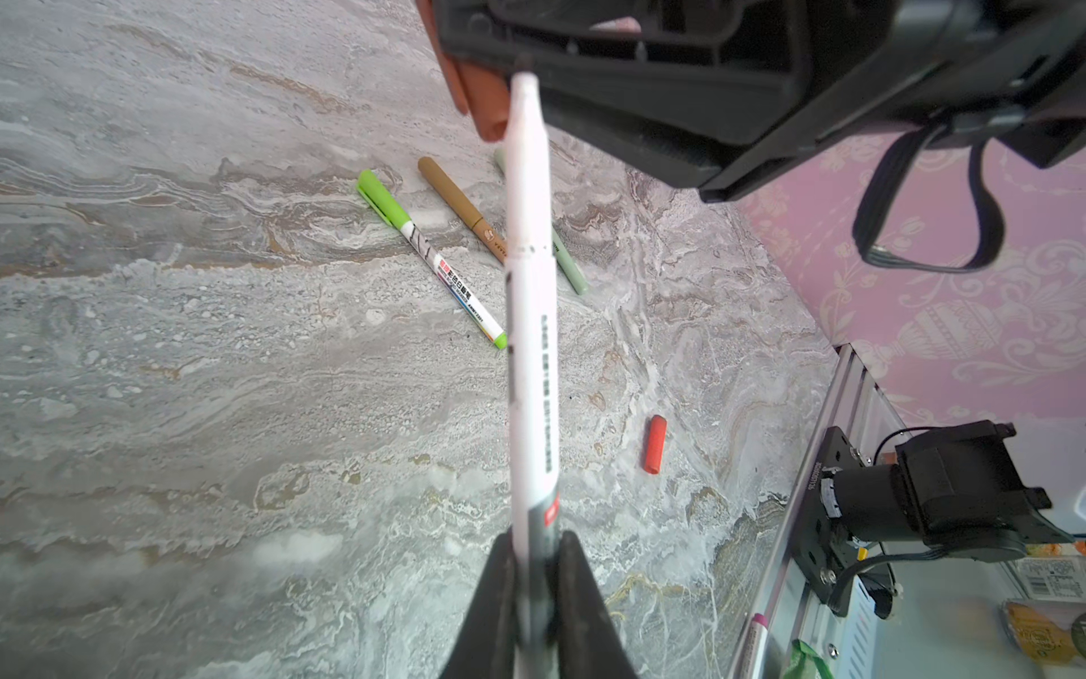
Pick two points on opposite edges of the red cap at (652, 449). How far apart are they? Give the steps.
True span: about 4.4 cm
Edges: (649, 473), (658, 414)
Apparent span = sqrt((658 - 649)^2 + (473 - 414)^2) = 60 px
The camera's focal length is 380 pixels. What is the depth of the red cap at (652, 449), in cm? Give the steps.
Distance = focal length * true span / apparent span = 380 * 4.4 / 60 = 27.9 cm
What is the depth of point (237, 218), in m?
0.21
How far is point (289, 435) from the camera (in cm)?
18.2
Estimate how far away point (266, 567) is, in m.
0.16
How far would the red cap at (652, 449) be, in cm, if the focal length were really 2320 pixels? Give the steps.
Distance = focal length * true span / apparent span = 2320 * 4.4 / 60 = 170.1 cm
